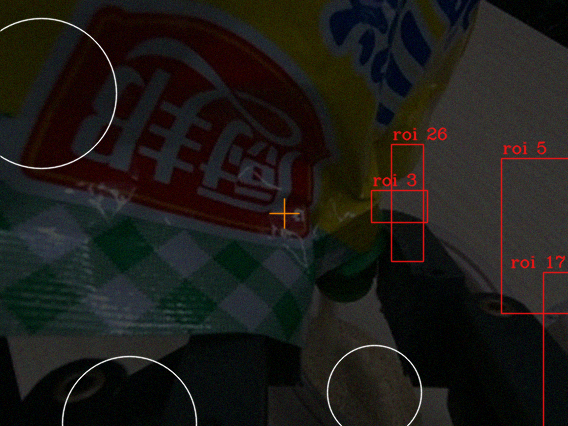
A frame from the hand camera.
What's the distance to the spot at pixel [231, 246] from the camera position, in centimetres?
roughly 8.2 centimetres
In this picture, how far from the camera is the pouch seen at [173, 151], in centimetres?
roughly 7.6 centimetres
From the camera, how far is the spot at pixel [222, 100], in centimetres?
roughly 7.5 centimetres
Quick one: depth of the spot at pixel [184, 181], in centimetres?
roughly 7.8 centimetres
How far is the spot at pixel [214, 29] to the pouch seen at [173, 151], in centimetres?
roughly 2.2 centimetres
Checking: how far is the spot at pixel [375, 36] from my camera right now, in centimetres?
roughly 7.8 centimetres
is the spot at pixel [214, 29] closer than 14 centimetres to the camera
yes
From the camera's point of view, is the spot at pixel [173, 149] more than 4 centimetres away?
yes
